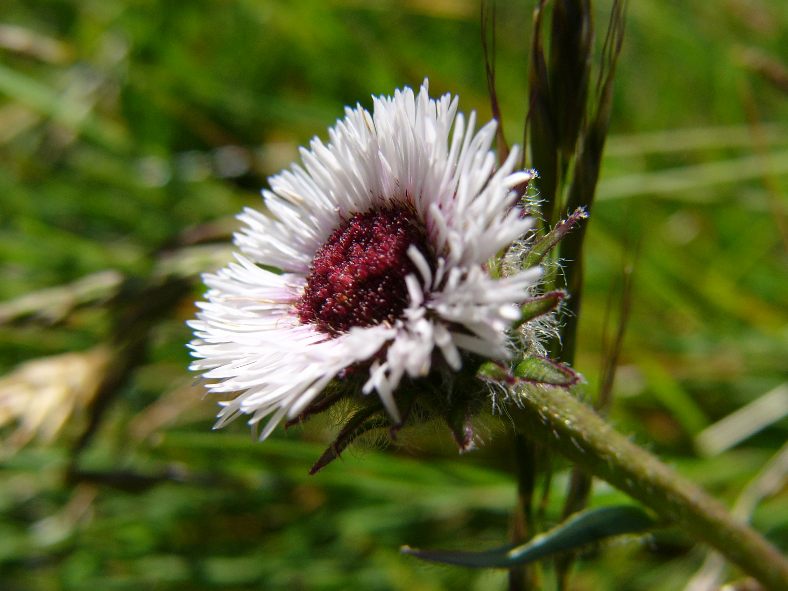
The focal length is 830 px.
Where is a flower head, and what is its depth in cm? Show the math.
Pixel: (366, 263)
Opposite edges: (218, 421), (514, 149)
Apparent span = sqrt((514 - 218)**2 + (421 - 149)**2) = 402 px
Physical span ~ 2.4 cm
Distance = focal length * physical span / apparent span = 830 * 2.4 / 402 = 5.0 cm
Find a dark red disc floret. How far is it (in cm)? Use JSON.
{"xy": [363, 270], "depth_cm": 5.2}
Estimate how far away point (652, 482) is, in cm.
5.2
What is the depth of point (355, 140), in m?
0.053
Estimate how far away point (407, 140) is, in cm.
5.0
